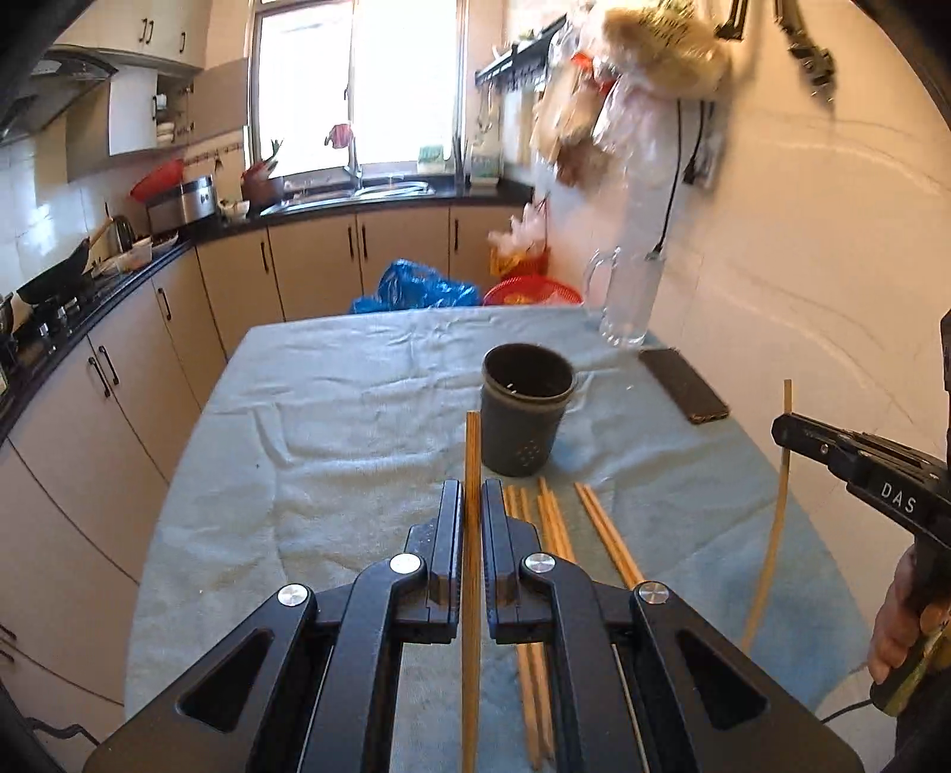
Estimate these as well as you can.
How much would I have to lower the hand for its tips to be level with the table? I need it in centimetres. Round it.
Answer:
16
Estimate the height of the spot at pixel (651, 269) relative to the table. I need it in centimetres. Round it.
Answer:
13
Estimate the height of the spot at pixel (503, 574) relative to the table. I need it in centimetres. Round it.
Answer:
19
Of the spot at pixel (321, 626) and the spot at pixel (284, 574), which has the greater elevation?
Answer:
spot at pixel (321, 626)
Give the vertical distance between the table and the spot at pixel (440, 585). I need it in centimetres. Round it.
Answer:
19
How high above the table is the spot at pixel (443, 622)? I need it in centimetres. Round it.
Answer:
19
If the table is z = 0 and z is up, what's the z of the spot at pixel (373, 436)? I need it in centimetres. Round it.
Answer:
0
